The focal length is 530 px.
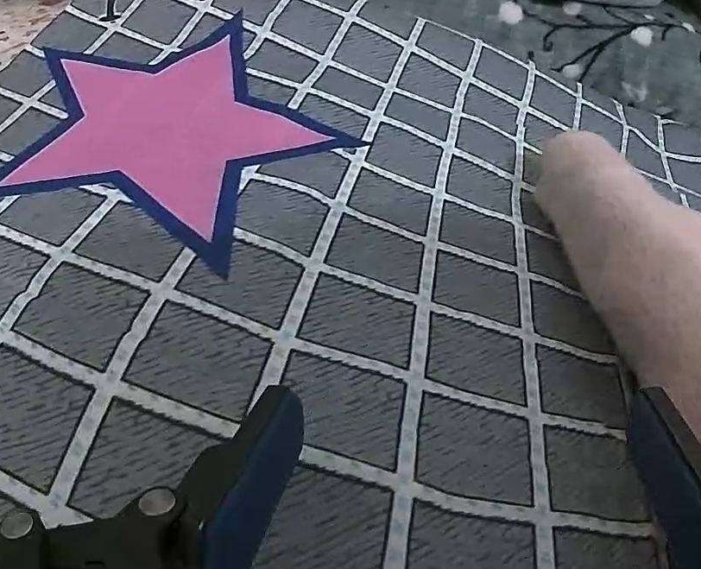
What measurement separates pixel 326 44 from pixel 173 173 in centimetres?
14.6

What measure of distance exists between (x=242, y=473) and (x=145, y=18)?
0.946 ft

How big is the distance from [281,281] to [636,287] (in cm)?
12.7

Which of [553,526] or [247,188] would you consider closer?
[553,526]

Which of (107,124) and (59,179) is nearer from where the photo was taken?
(59,179)

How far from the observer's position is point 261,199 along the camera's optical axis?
0.696ft

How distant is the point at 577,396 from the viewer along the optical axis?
0.178 m

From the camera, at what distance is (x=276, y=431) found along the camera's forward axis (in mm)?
106

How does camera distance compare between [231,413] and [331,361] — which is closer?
[231,413]

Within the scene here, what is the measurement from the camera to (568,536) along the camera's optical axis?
134 millimetres

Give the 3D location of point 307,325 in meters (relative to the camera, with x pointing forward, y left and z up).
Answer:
(0.173, 0.014, -0.013)

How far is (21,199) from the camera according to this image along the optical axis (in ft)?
0.594

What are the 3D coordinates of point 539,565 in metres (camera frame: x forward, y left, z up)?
(0.126, -0.048, -0.079)

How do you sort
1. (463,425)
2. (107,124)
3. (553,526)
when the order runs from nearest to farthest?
(553,526) → (463,425) → (107,124)

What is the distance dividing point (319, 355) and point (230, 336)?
0.093 ft

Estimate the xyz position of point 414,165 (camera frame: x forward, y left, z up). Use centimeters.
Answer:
(26.3, -3.2, 6.0)

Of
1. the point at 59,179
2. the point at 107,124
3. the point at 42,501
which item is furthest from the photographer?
the point at 107,124

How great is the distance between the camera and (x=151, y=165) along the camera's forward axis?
0.696 ft

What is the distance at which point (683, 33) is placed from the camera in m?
0.342

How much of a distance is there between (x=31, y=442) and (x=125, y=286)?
2.41 inches

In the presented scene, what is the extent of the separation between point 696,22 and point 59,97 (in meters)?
0.487

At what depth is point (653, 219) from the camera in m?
0.182

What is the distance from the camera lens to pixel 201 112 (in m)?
0.245
